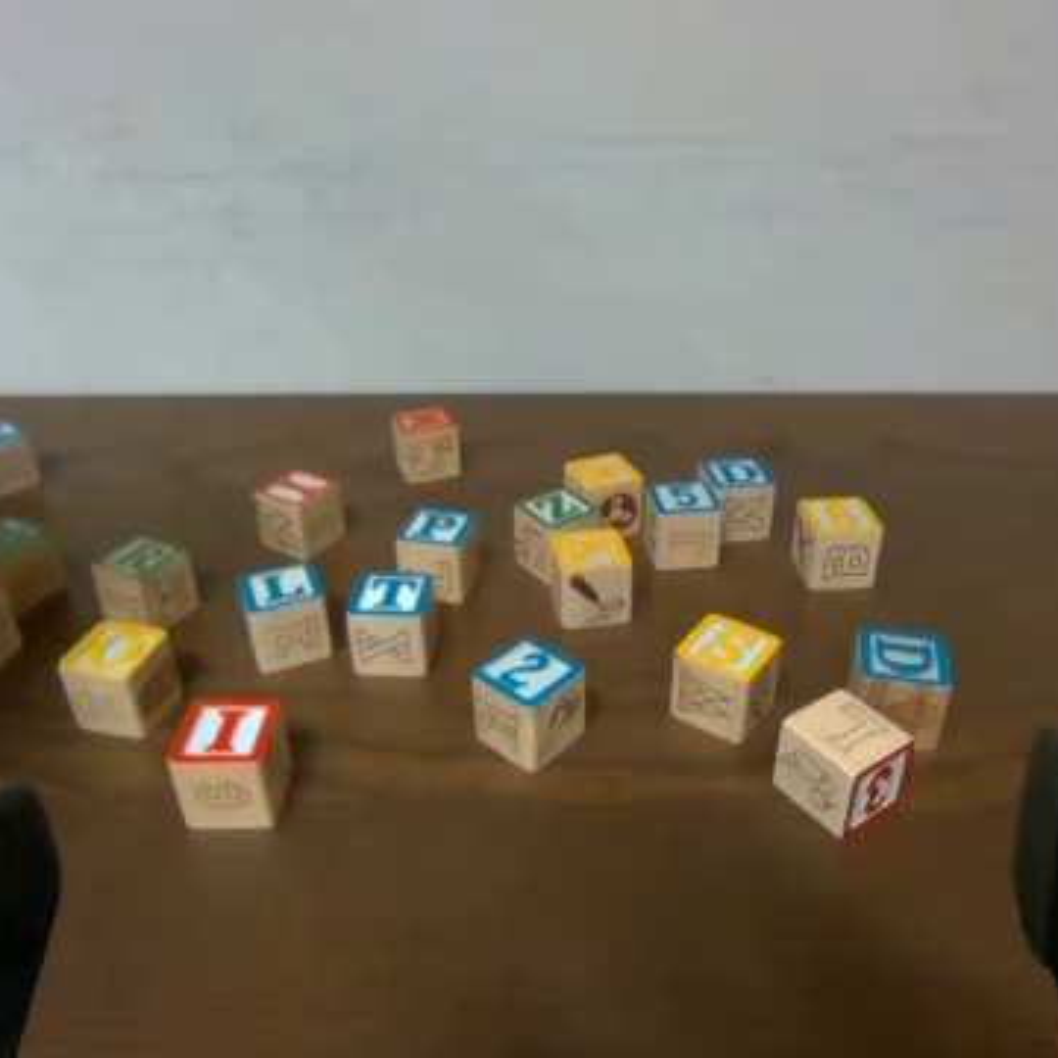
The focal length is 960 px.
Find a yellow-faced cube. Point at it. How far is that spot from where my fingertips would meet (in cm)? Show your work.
Where the fingertips would meet: pixel (525, 874), depth ≈ 9.5 cm
Yellow-faced cube: pixel (724, 686), depth ≈ 33.8 cm
Ahead = object depth − fingertip depth = 33.8 − 9.5 = 24.3 cm
Right of the fingertips ≈ 7.0 cm
Down from the fingertips ≈ 2.3 cm
Distance = √(ahead² + right² + down²) = √(24.3² + 7.0² + 2.3²) = 25.4 cm
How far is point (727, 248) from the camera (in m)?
0.579
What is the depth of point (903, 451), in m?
0.550
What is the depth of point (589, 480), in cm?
45.9
